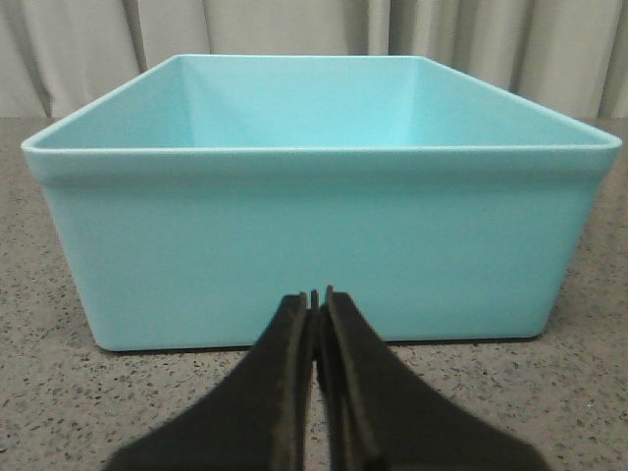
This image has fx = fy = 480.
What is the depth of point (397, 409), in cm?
6.9
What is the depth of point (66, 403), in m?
0.201
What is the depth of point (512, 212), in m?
0.202
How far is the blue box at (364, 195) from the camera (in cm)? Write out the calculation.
Actual span ≈ 22.1 cm
Edge pixels: (49, 206), (597, 188)
Span in the image = sqrt((597 - 49)^2 + (206 - 188)^2) = 548 px
Depth = focal length * actual span / span in the image = 480 * 22.1 / 548 = 19.4 cm
